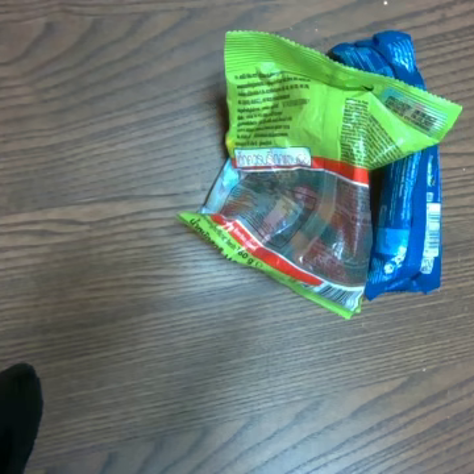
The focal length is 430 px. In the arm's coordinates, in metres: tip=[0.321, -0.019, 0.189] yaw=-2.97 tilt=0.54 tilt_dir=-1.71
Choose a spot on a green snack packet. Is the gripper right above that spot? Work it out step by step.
Green snack packet: at (327, 119)
Going straight down, the gripper lands at: (206, 303)
Offset right in the picture ~ 0.064 m
Offset up in the picture ~ 0.111 m
Picture right, in the arm's axes = (cos(yaw), sin(yaw)) = (cos(-2.97), sin(-2.97)) = (-0.985, -0.171)
Picture up, in the arm's axes = (-sin(yaw), cos(yaw)) = (0.171, -0.985)
Move = offset right * picture right + offset up * picture up = 0.064 * (-0.985, -0.171) + 0.111 * (0.171, -0.985) = (-0.044, -0.120) m
Goal = tip + move = (0.321, -0.019) + (-0.044, -0.120) = (0.277, -0.139) m
Distance to move = sqrt((-0.044)**2 + (-0.120)**2) = 0.128 m
Lined up (within 0.02 m)? 0.128 >= 0.02, so no
